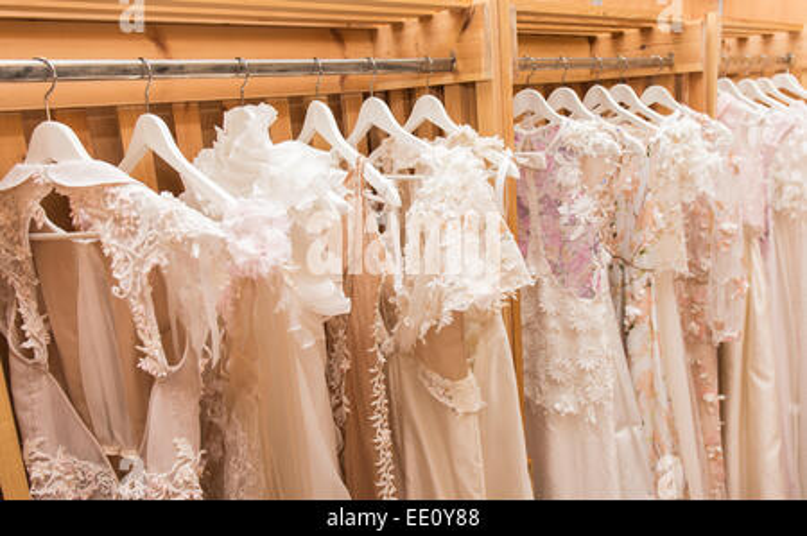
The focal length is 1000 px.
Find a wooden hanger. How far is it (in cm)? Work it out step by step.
Position in the image: (54, 133)
Endpoints: (45, 58), (56, 160)
Size in pixels = sqrt((56 - 45)^2 + (160 - 58)^2) = 103 px
True size ≈ 16.4 cm
Distance from the camera = focal length * true size / size in pixels = 1000 * 16.4 / 103 = 159.2 cm
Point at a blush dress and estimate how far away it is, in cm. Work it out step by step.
Position in the image: (574, 319)
Endpoints: (560, 126), (589, 495)
Size in pixels = sqrt((589 - 560)^2 + (495 - 126)^2) = 370 px
True size ≈ 78.4 cm
Distance from the camera = focal length * true size / size in pixels = 1000 * 78.4 / 370 = 211.9 cm
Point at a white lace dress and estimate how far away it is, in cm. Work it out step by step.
Position in the image: (278, 312)
Endpoints: (271, 108), (282, 495)
Size in pixels = sqrt((282 - 271)^2 + (495 - 108)^2) = 387 px
True size ≈ 63.7 cm
Distance from the camera = focal length * true size / size in pixels = 1000 * 63.7 / 387 = 164.6 cm
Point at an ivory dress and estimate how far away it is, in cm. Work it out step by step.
Position in the image: (709, 287)
Endpoints: (709, 119), (709, 495)
Size in pixels = 495 - 119 = 376 px
True size ≈ 86.7 cm
Distance from the camera = focal length * true size / size in pixels = 1000 * 86.7 / 376 = 230.6 cm
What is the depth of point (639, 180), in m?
2.185
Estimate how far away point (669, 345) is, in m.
2.247
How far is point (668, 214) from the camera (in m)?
2.142
